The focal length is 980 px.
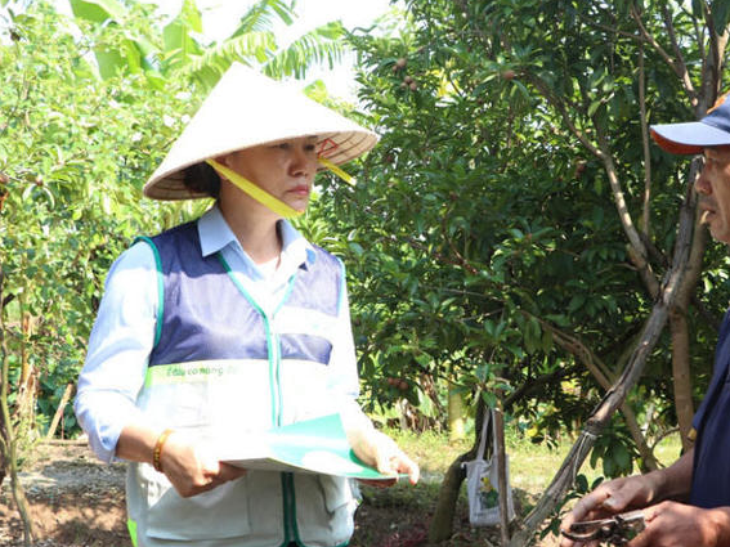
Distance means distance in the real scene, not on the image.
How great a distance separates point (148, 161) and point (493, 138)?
2.27 meters

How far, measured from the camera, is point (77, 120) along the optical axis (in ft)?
16.4

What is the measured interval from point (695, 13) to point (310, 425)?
8.21 feet

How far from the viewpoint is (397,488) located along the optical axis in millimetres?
7269

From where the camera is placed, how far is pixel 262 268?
6.55 ft

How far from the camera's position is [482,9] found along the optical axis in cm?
395

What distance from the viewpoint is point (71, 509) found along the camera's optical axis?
255 inches

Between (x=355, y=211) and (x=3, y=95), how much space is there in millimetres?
2114

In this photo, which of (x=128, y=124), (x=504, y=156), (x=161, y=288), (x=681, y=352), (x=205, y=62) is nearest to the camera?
(x=161, y=288)

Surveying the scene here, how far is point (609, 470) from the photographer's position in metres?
4.16

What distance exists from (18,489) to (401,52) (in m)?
3.42

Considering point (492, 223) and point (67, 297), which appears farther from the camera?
point (67, 297)

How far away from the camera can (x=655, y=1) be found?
3687 mm

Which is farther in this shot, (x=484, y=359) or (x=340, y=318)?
(x=484, y=359)

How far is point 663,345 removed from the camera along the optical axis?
4022 mm

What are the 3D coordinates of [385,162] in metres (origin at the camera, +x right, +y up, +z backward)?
(0.09, 0.49, -4.33)

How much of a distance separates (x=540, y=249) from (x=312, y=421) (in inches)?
84.8

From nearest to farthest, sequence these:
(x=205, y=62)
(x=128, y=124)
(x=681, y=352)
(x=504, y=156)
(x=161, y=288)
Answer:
1. (x=161, y=288)
2. (x=681, y=352)
3. (x=504, y=156)
4. (x=128, y=124)
5. (x=205, y=62)

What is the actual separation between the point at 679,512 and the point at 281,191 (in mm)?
985

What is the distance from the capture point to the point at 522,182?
408 centimetres

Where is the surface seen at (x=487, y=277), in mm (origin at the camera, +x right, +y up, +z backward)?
(449, -14, -3584)

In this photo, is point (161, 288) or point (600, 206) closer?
point (161, 288)

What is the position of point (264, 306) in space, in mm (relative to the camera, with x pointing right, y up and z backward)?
(-194, -65, -1932)
